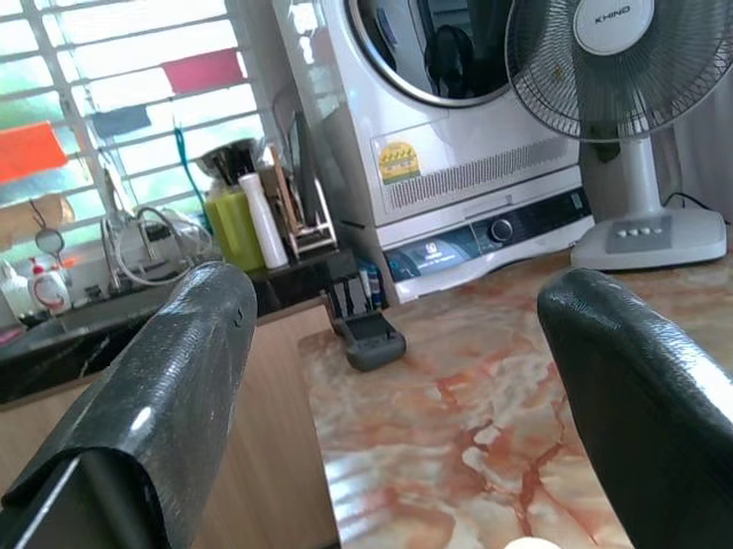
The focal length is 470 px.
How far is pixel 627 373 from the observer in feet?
0.24

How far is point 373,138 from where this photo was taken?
3.073 feet

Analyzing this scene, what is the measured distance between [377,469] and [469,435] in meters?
0.10

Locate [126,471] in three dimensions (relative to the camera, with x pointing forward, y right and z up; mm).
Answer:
(64, -34, -28)

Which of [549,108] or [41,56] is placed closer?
[549,108]

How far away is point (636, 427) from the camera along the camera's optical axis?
70mm

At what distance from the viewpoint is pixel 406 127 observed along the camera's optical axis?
3.112ft

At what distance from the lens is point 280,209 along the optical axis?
1.14m

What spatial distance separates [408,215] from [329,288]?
25.9cm

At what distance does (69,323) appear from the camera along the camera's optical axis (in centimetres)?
116.4

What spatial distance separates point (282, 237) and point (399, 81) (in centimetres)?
45.9

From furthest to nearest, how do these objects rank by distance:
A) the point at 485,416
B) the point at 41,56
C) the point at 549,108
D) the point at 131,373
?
the point at 41,56 > the point at 549,108 > the point at 485,416 > the point at 131,373

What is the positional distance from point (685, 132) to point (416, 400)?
2.538 ft

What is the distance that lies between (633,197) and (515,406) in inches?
21.63

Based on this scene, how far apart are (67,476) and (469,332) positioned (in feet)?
2.22

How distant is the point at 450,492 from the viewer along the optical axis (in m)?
0.41

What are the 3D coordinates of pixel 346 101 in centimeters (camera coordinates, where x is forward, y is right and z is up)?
(91.2, -4.8, 33.7)

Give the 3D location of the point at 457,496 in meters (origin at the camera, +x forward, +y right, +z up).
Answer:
(0.398, 0.075, -0.195)

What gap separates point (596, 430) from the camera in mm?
82

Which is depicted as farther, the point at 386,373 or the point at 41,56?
the point at 41,56

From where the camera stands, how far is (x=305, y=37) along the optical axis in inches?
39.77

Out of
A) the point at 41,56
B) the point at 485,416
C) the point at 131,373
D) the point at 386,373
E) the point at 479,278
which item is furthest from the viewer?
the point at 41,56

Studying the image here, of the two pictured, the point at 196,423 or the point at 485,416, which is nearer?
the point at 196,423
